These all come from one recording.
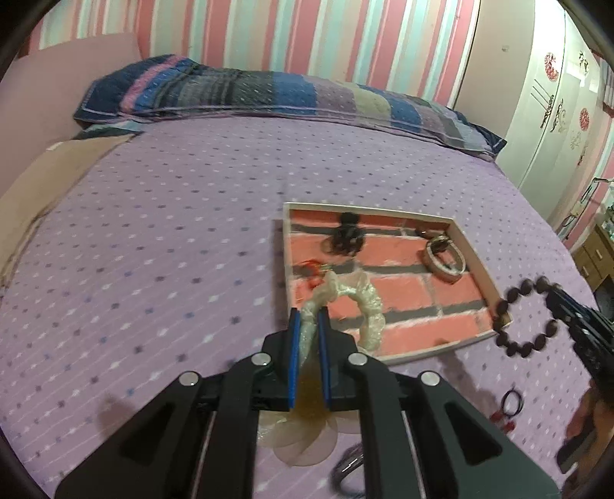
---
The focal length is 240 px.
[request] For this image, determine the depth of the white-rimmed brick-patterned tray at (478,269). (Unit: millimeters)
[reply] Estimated at 338 millimeters.
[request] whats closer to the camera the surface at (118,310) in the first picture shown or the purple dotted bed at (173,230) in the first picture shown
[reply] I'd say the surface at (118,310) in the first picture shown.
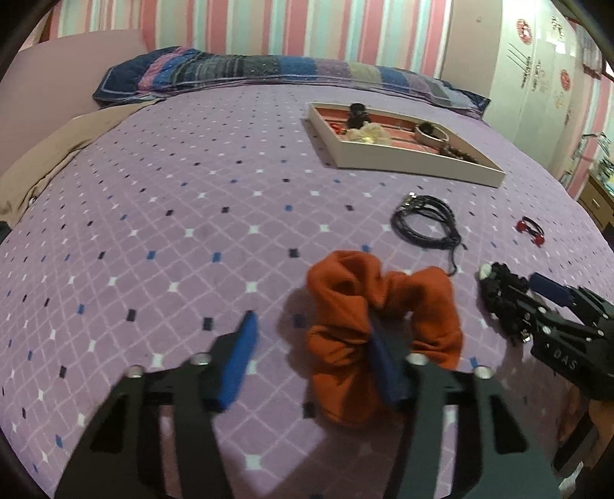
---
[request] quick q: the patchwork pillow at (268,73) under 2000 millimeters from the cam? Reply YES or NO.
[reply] YES.
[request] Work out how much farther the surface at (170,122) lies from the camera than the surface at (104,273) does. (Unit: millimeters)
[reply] I'd say 276 millimeters.
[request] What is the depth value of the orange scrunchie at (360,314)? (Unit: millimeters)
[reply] Around 99 millimeters.
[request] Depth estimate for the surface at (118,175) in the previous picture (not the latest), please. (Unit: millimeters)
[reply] Looks like 410 millimeters.
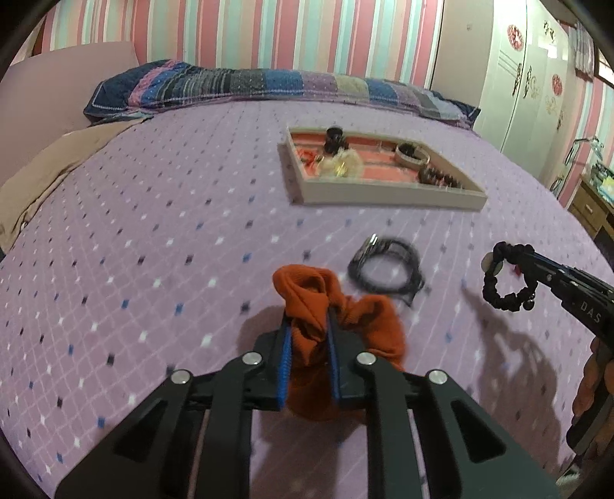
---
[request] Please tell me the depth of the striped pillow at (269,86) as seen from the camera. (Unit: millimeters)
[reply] 843 millimeters from the camera.
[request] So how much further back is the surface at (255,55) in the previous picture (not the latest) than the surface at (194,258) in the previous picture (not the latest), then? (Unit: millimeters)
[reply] It's 1006 millimeters deeper.
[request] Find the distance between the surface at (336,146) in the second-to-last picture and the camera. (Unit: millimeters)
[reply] 267 millimeters, roughly.
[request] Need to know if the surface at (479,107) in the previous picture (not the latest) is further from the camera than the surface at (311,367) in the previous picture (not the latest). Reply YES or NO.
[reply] YES.
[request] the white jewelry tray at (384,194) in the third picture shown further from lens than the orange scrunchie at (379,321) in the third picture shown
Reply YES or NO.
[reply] YES.
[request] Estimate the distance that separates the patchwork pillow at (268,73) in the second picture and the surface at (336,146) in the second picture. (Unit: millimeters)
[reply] Straight line: 867 millimeters.
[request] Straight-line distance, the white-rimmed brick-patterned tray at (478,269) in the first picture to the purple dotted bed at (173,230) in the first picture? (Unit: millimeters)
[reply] The distance is about 512 millimeters.
